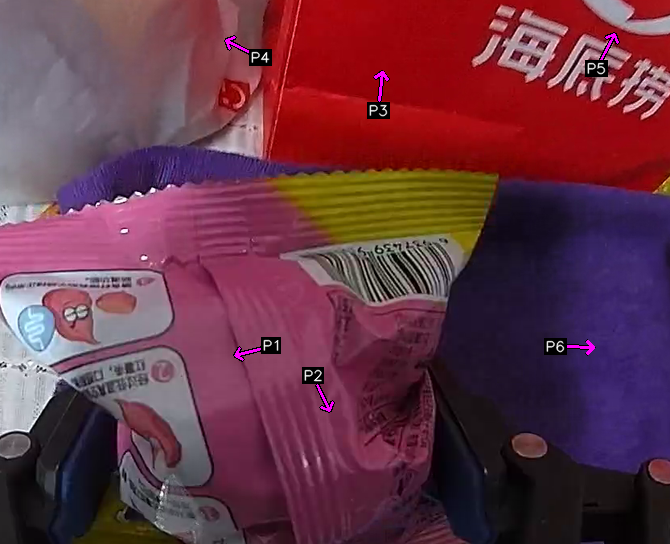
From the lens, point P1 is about 0.071 m away.
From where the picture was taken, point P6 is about 0.208 m away.
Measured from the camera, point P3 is 0.162 m away.
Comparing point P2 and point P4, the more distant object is point P4.
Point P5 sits 0.143 m from the camera.
